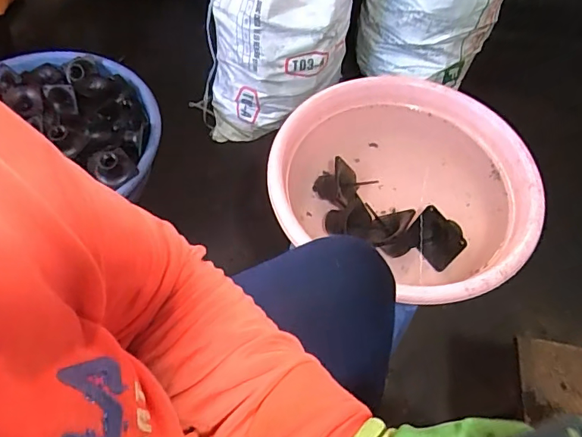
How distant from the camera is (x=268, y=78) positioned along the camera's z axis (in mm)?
1307

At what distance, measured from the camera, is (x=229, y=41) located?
1326 mm

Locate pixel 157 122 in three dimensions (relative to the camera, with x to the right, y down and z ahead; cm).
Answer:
(-35.7, -25.5, 125.2)

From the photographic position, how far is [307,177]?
841mm

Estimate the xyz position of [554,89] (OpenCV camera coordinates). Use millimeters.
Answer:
(871, -426, 1552)

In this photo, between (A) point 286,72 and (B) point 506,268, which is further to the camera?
(A) point 286,72

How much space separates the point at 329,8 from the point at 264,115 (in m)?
0.355

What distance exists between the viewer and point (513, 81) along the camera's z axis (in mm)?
1611

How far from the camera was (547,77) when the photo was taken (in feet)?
5.096

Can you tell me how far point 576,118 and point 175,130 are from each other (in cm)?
133.7

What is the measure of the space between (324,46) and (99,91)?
62.3cm

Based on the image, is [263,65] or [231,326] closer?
[231,326]

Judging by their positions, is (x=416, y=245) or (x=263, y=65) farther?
(x=263, y=65)

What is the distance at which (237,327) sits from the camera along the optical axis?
1.007 ft

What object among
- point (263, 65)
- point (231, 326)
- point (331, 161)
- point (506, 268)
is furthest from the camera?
point (263, 65)

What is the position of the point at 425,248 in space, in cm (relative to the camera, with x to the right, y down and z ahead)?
(22.5, 5.0, 78.8)

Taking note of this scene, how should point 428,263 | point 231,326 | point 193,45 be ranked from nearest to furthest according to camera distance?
point 231,326 → point 428,263 → point 193,45

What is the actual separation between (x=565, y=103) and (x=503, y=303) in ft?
2.255

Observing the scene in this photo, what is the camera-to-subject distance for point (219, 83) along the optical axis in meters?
1.412

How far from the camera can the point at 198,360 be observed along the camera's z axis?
297 mm

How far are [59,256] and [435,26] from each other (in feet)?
4.452

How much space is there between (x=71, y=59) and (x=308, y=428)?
1.392 metres

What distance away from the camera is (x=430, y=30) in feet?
4.381
